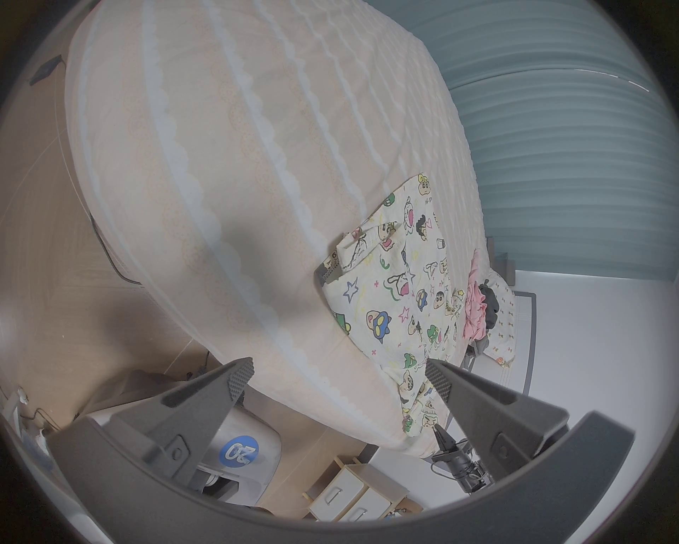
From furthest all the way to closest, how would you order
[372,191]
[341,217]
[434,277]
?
[434,277] > [372,191] > [341,217]

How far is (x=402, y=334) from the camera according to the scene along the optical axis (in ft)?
0.87

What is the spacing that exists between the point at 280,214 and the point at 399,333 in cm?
23.0

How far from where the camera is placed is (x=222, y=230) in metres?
0.12

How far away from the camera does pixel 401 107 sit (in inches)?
11.13

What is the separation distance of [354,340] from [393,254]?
11.6cm

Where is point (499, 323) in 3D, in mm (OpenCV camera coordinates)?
(1111, 354, 984)

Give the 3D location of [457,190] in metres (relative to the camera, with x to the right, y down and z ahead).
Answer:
(0.428, -0.295, 0.552)

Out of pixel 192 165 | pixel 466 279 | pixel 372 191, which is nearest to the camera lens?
pixel 192 165

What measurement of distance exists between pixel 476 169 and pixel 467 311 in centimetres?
114.8

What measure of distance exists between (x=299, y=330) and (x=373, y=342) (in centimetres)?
10.0

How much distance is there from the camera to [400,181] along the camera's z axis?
10.74 inches

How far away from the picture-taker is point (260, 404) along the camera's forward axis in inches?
24.03

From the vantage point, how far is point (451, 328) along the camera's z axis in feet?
1.65

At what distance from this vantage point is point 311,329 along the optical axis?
0.18 m

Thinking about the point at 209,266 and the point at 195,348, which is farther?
the point at 195,348

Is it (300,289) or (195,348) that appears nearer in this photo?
(300,289)

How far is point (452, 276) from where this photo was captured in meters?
0.50

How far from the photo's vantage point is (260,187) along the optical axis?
0.443 ft

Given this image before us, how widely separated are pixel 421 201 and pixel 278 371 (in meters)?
0.36

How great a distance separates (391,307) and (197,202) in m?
0.24

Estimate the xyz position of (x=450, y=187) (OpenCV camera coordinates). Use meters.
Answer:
(0.344, -0.263, 0.482)

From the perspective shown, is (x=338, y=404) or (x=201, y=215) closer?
(x=201, y=215)
